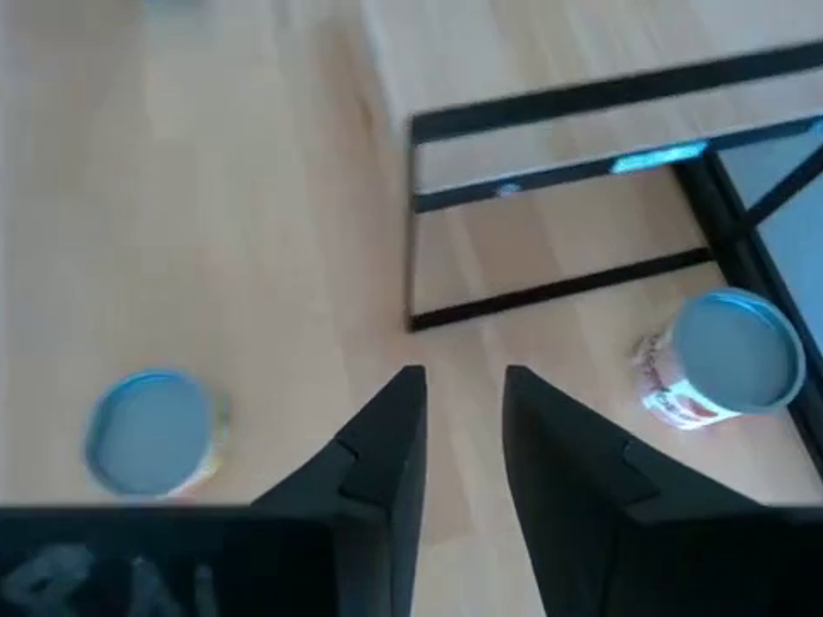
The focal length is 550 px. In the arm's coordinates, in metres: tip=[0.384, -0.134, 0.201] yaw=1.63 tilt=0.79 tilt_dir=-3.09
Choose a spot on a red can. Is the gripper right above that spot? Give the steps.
Red can: at (732, 359)
Going straight down, the gripper lands at: (424, 495)
Error right in the picture ≈ 0.152 m
Error up in the picture ≈ 0.059 m
Picture right, in the arm's axes = (cos(yaw), sin(yaw)) = (cos(1.63), sin(1.63)) = (-0.059, 0.998)
Picture up, in the arm's axes = (-sin(yaw), cos(yaw)) = (-0.998, -0.059)
Move = error right · picture right + error up · picture up = 0.152 · (-0.059, 0.998) + 0.059 · (-0.998, -0.059) = (-0.068, 0.148) m
New position = tip + move = (0.384, -0.134) + (-0.068, 0.148) = (0.316, 0.014) m
Length of the move = √((-0.068)² + 0.148²) = 0.163 m
Lined up (within 0.02 m)? 0.163 ≥ 0.02, so no
